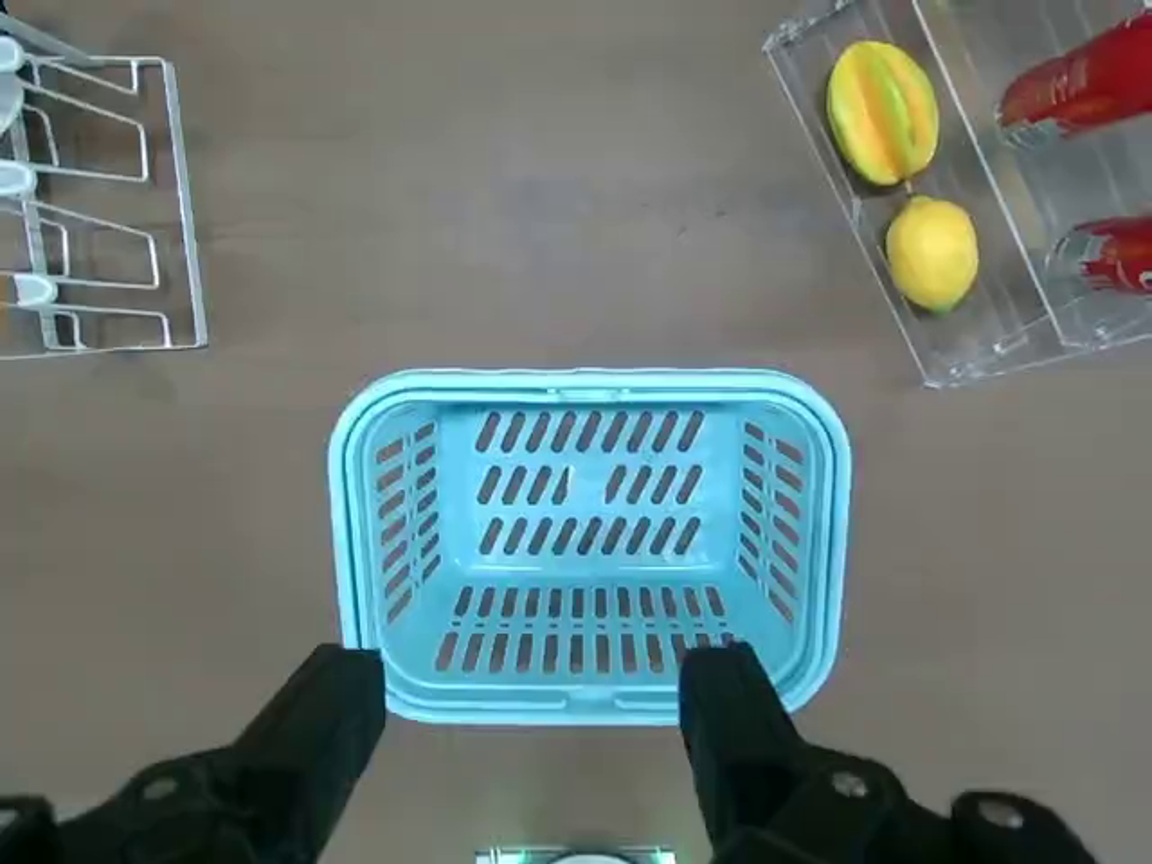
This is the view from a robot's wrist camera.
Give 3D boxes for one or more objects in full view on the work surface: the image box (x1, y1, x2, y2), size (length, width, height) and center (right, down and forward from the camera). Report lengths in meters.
1. light blue plastic basket: [329, 371, 851, 725], [0.317, 0.232, 0.182], [0.011, 0.061, 0.526] m

